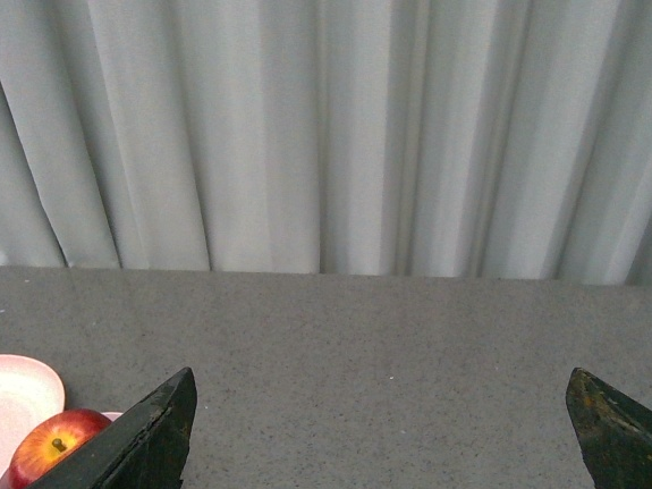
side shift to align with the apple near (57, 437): 20.0 centimeters left
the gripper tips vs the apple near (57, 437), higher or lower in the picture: higher
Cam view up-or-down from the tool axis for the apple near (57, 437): down
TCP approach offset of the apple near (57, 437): 13.4 centimeters
